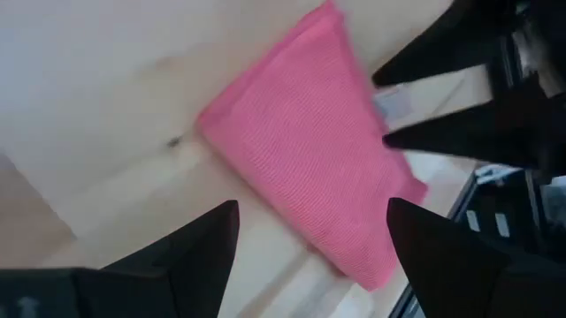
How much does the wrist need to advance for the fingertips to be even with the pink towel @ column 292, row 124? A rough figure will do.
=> 5 cm
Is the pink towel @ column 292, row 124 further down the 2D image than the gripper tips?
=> no
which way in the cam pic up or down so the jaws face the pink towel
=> up
